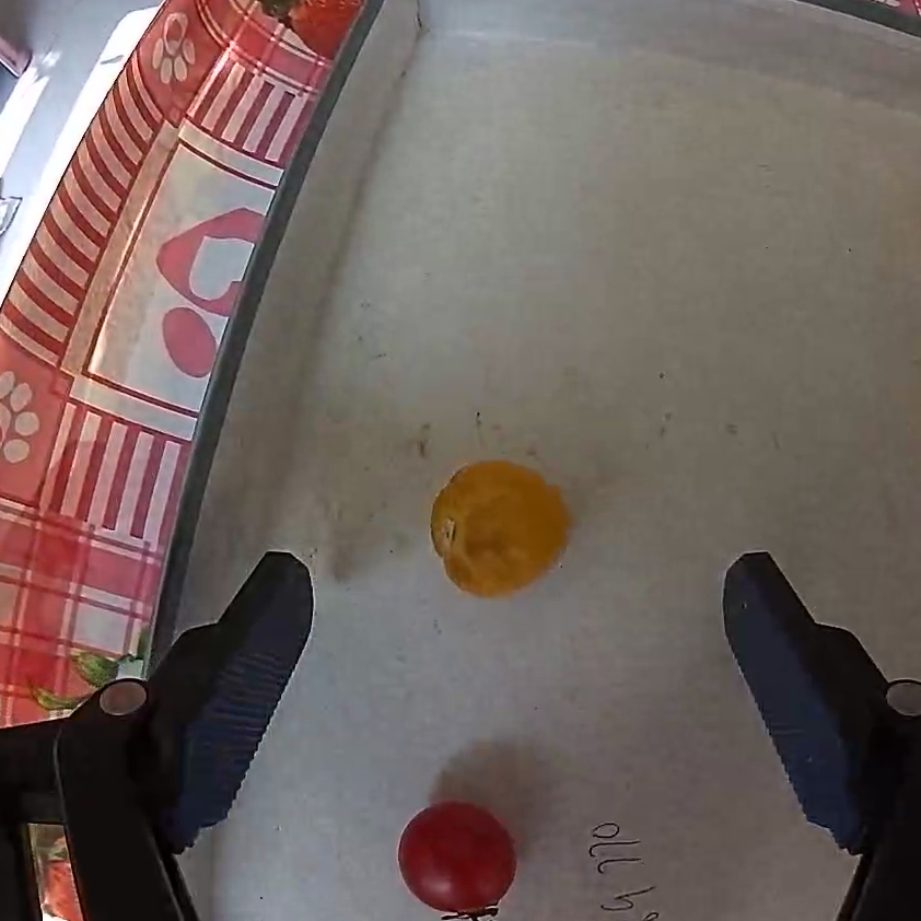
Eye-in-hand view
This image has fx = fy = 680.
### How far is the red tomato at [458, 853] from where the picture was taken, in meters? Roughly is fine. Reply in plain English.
Along the camera's viewing axis, the red tomato at [458, 853] is 0.10m out.

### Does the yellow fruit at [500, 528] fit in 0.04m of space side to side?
Yes

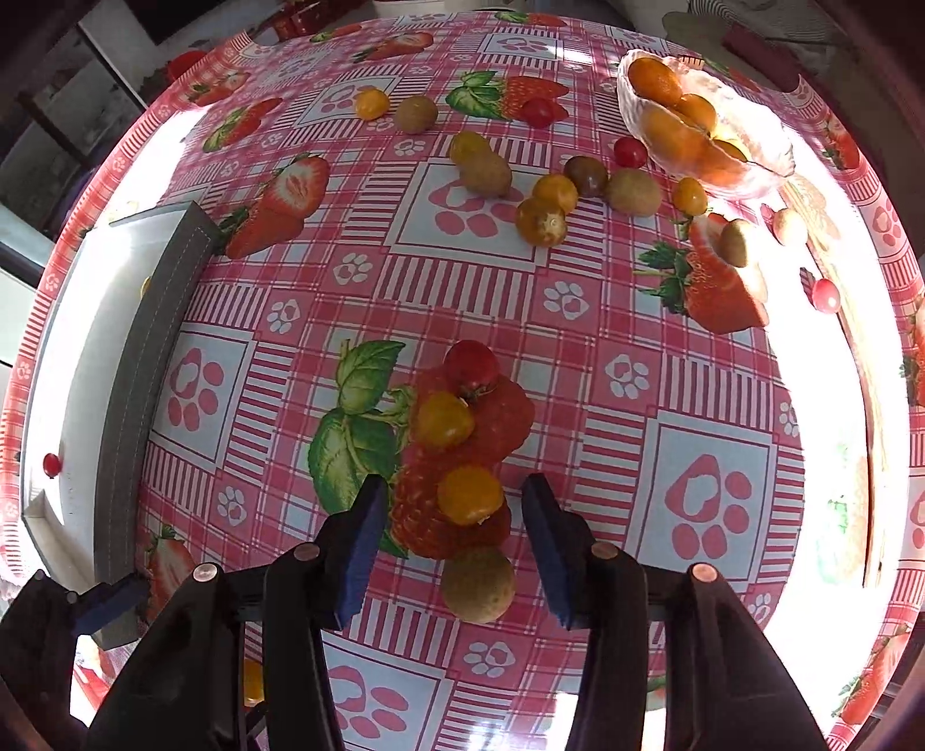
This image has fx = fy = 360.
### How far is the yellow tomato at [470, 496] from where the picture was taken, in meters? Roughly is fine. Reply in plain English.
Along the camera's viewing axis, the yellow tomato at [470, 496] is 0.11m out.

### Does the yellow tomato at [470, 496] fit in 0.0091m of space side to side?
No

